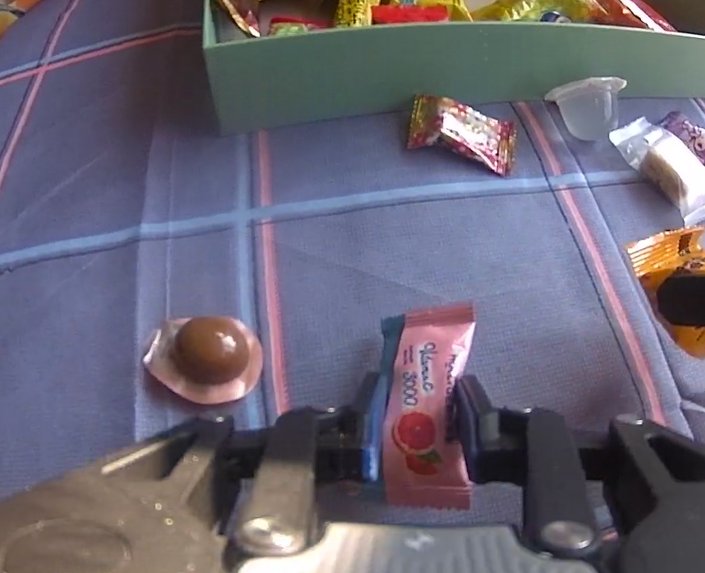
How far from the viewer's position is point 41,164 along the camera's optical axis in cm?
24.6

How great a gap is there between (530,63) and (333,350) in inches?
7.44

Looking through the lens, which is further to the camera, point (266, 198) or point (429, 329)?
point (266, 198)

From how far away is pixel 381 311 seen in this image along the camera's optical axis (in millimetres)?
209

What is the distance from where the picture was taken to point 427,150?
0.253 meters

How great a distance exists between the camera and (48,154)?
0.819 feet

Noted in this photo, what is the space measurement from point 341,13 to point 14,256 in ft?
0.749

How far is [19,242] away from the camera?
22.0cm

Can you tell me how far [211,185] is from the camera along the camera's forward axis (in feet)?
0.784

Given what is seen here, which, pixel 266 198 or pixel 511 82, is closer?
pixel 266 198

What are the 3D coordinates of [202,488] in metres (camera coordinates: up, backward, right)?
(-0.034, -0.078, -0.026)

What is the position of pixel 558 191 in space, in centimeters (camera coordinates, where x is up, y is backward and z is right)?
(4.9, -24.5, 10.7)

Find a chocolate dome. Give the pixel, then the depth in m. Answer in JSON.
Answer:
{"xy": [205, 358], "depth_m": 0.183}

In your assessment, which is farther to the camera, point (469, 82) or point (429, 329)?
point (469, 82)

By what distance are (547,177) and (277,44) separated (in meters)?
0.153

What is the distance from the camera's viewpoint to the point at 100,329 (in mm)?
201

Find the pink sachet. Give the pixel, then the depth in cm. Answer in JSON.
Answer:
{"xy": [427, 406], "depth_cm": 14.2}

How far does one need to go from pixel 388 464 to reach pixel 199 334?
0.089 metres

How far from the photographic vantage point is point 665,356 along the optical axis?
0.199 metres

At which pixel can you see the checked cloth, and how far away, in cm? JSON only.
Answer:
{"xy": [106, 181], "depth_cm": 23.9}
